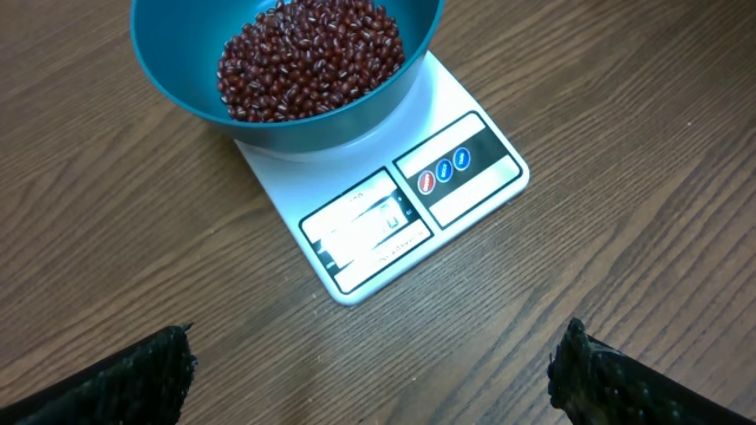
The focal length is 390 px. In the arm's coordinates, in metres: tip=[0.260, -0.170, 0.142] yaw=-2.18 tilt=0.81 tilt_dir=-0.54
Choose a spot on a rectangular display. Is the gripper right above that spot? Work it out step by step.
Rectangular display: at (369, 228)
Spot straight below the gripper: (395, 353)
Offset right in the image ≈ -0.017 m
Offset up in the image ≈ 0.075 m
Image right, in the arm's axes = (cos(yaw), sin(yaw)) = (cos(-2.18), sin(-2.18)) = (-0.572, -0.820)
Image up, in the arm's axes = (-sin(yaw), cos(yaw)) = (0.820, -0.572)
Move = offset right * image right + offset up * image up = -0.017 * (-0.572, -0.820) + 0.075 * (0.820, -0.572) = (0.071, -0.029) m
Goal = tip + move = (0.260, -0.170) + (0.071, -0.029) = (0.331, -0.199) m
Distance to move = sqrt(0.071^2 + (-0.029)^2) = 0.077 m
Lined up (within 0.02 m)? 0.077 >= 0.02, so no
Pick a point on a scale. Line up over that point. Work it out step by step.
Scale: at (376, 198)
Spot straight below the gripper: (395, 353)
Offset right in the image ≈ -0.012 m
Offset up in the image ≈ 0.094 m
Image right, in the arm's axes = (cos(yaw), sin(yaw)) = (cos(-2.18), sin(-2.18)) = (-0.572, -0.820)
Image up, in the arm's axes = (-sin(yaw), cos(yaw)) = (0.820, -0.572)
Move = offset right * image right + offset up * image up = -0.012 * (-0.572, -0.820) + 0.094 * (0.820, -0.572) = (0.084, -0.044) m
Goal = tip + move = (0.260, -0.170) + (0.084, -0.044) = (0.344, -0.214) m
Distance to move = sqrt(0.084^2 + (-0.044)^2) = 0.095 m
Lined up to begin with (within 0.02 m)? 0.095 >= 0.02, so no
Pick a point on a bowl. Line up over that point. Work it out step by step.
Bowl: at (182, 30)
Spot straight below the gripper: (395, 353)
Offset right in the image ≈ -0.128 m
Offset up in the image ≈ 0.185 m
Image right, in the arm's axes = (cos(yaw), sin(yaw)) = (cos(-2.18), sin(-2.18)) = (-0.572, -0.820)
Image up, in the arm's axes = (-sin(yaw), cos(yaw)) = (0.820, -0.572)
Move = offset right * image right + offset up * image up = -0.128 * (-0.572, -0.820) + 0.185 * (0.820, -0.572) = (0.225, -0.001) m
Goal = tip + move = (0.260, -0.170) + (0.225, -0.001) = (0.485, -0.171) m
Distance to move = sqrt(0.225^2 + (-0.001)^2) = 0.225 m
Lined up to begin with (within 0.02 m)? 0.225 >= 0.02, so no
